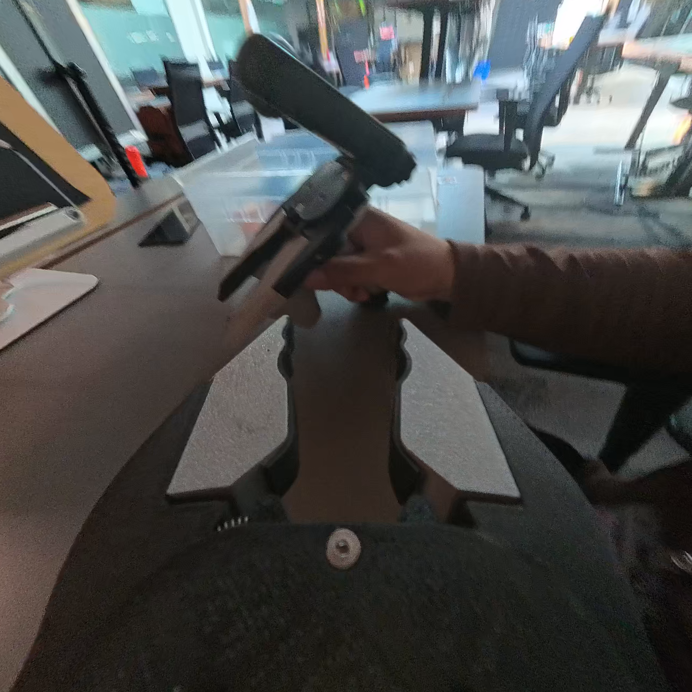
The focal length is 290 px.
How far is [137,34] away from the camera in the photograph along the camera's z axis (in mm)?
4541

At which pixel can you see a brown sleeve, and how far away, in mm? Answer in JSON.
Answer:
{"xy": [569, 296], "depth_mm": 235}

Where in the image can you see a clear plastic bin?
[269,187]

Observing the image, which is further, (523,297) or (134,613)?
(523,297)

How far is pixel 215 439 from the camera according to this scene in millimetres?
74

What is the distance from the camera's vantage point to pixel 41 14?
596 millimetres

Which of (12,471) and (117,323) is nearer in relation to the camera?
(12,471)

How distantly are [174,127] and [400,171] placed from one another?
2816 millimetres

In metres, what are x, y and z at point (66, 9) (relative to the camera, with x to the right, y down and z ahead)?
(-0.606, -0.728, 0.629)

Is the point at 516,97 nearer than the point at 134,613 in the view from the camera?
No

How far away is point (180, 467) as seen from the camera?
2.63 inches

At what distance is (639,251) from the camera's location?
0.782ft

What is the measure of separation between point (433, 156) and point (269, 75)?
333mm

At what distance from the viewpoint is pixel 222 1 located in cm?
477.0

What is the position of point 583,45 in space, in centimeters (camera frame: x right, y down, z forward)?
(112.3, -142.2, 137.4)

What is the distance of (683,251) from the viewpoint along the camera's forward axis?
0.23 meters

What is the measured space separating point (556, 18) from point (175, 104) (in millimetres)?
5255

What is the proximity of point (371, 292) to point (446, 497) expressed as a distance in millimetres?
228

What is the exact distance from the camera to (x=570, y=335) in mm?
250
